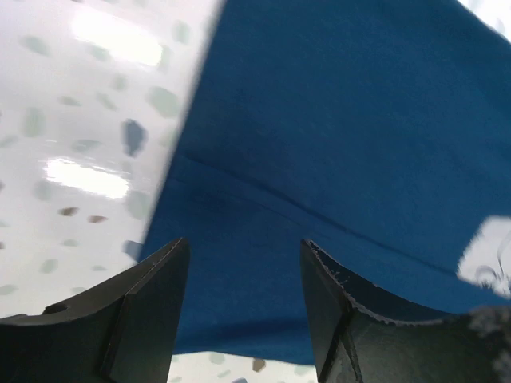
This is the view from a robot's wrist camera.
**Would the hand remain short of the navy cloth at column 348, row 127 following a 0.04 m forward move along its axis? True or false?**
true

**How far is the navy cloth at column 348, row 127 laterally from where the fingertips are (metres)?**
right by 0.069

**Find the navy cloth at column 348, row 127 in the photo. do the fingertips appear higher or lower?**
lower

